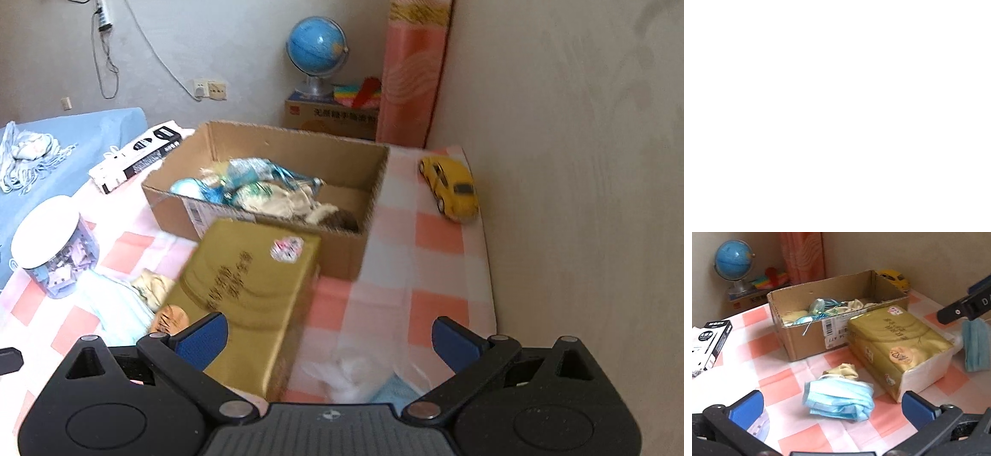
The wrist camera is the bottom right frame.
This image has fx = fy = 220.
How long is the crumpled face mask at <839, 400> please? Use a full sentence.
Judging from the image, the crumpled face mask at <839, 400> is about 8.0 cm long.
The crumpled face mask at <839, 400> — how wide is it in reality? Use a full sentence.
The estimated width of the crumpled face mask at <839, 400> is 5.0 cm.
